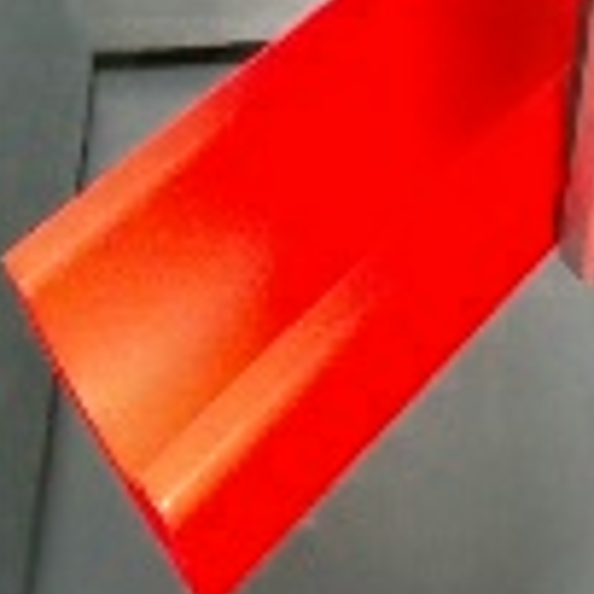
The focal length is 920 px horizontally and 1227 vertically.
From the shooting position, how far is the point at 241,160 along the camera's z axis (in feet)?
0.43

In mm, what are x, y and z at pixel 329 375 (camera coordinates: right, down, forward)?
(5, 8, 125)

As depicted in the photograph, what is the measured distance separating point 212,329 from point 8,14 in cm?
29.1

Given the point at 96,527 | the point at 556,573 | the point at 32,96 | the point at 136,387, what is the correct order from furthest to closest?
the point at 32,96, the point at 96,527, the point at 556,573, the point at 136,387

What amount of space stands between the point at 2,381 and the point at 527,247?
0.22m

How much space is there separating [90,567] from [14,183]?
11.4 cm

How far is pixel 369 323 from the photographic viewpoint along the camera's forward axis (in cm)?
12.6

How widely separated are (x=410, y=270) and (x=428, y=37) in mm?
32

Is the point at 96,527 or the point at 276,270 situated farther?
the point at 96,527

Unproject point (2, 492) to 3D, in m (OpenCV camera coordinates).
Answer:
(-0.092, 0.047, 0.308)

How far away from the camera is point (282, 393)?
121 millimetres

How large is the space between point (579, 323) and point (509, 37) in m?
0.21

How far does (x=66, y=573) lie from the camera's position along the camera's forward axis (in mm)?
311

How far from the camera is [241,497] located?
122mm

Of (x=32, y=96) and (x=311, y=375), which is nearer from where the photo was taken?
(x=311, y=375)

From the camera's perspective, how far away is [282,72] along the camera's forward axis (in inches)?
5.38

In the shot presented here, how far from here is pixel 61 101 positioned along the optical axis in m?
0.39

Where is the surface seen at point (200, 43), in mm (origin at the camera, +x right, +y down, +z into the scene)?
(-40, -83, 412)

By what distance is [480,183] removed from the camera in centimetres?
13.5

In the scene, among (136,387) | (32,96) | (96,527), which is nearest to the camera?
(136,387)

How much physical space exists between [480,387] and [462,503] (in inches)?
1.46

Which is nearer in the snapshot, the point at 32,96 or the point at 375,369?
the point at 375,369

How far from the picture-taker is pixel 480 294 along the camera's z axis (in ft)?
0.48
